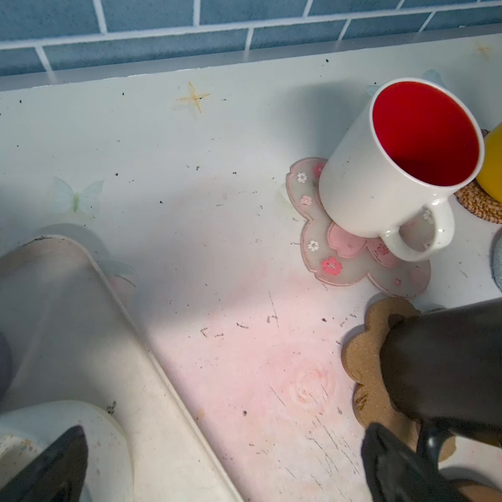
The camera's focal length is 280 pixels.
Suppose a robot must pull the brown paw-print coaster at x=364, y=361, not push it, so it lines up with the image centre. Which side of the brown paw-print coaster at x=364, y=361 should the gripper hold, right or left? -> left
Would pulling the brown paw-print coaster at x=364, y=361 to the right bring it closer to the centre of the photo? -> no
